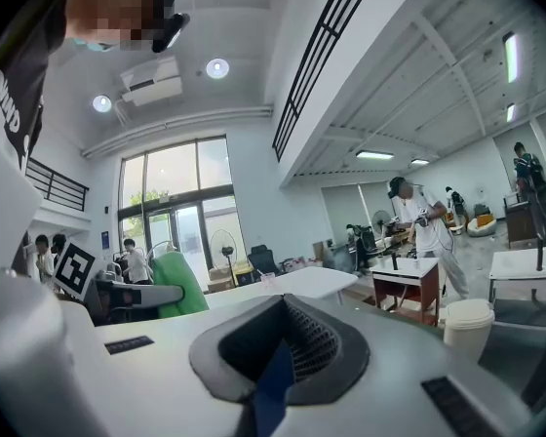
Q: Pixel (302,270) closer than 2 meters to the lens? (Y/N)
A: Y.
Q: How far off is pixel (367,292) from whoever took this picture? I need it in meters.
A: ~1.858 meters.
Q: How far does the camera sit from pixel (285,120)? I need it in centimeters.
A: ~296.6 centimeters.
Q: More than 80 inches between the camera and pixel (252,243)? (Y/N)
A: Y.
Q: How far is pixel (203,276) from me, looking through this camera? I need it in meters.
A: ~3.395 meters.
